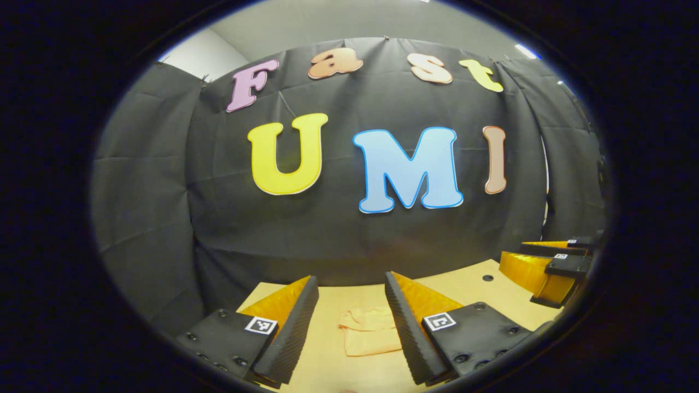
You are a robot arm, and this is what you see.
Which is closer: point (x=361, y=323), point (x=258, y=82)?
point (x=361, y=323)
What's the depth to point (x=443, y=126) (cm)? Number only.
58.9
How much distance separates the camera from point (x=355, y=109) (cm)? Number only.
63.5
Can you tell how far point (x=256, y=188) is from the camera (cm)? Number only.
66.4
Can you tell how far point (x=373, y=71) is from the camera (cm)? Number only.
60.7
